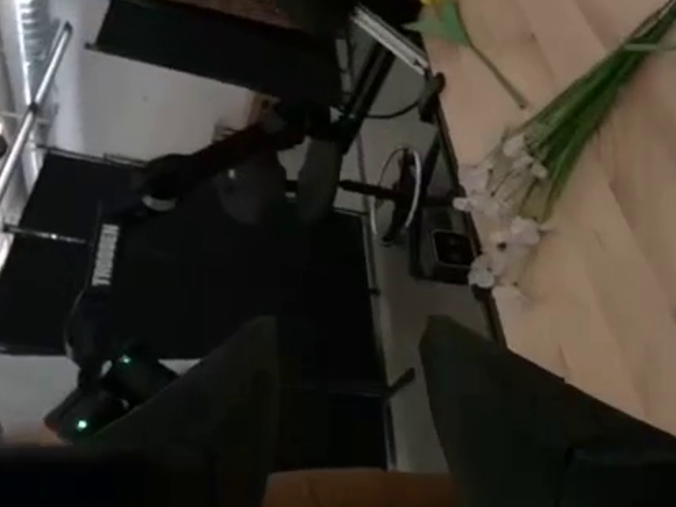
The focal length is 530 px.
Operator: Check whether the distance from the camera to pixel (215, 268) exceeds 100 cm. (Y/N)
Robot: Y
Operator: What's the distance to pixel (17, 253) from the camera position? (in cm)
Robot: 213.4
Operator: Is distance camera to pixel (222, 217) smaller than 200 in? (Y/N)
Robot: Y
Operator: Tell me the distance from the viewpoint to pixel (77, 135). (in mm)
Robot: 5007
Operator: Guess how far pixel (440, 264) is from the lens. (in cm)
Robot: 50.5
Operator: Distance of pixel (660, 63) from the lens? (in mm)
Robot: 368
